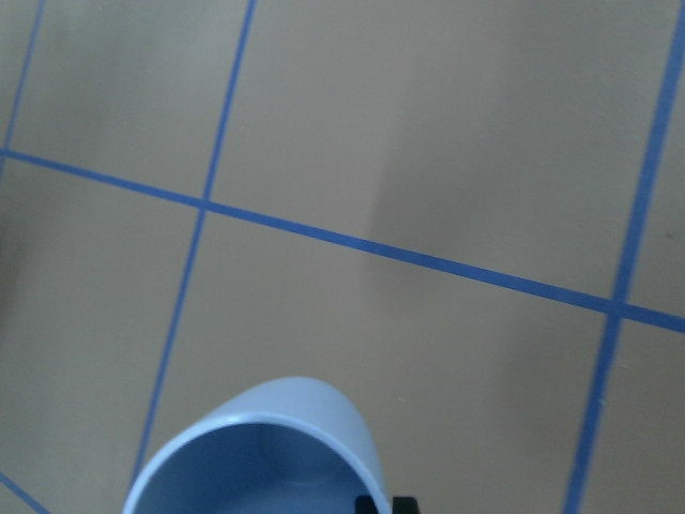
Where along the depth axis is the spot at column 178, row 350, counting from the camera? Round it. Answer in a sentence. Relative to the camera, the spot at column 178, row 350 sits at a depth of 53 cm.
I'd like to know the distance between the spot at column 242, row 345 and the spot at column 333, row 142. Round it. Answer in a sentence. The distance from the spot at column 242, row 345 to the spot at column 333, row 142 is 22 cm.
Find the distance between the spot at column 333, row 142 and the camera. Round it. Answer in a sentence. The distance from the camera to the spot at column 333, row 142 is 47 cm.
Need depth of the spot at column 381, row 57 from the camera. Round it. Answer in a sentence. From the viewpoint of this photo, the spot at column 381, row 57 is 46 cm away.
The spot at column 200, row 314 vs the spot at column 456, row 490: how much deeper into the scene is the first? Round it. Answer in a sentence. Relative to the camera, the spot at column 200, row 314 is deeper than the spot at column 456, row 490 by 15 cm.
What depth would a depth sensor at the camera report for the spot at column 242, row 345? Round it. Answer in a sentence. The spot at column 242, row 345 appears at a camera distance of 49 cm.
